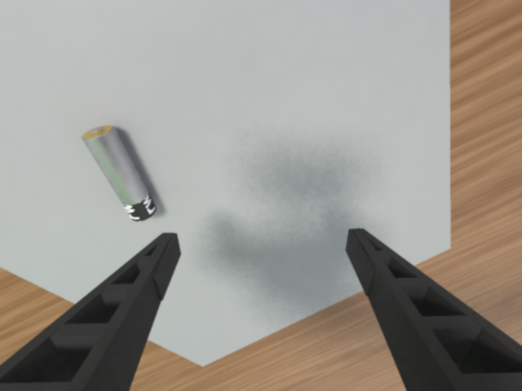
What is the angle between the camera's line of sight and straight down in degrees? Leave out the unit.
38
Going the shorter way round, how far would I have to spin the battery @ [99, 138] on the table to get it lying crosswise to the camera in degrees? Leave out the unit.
81
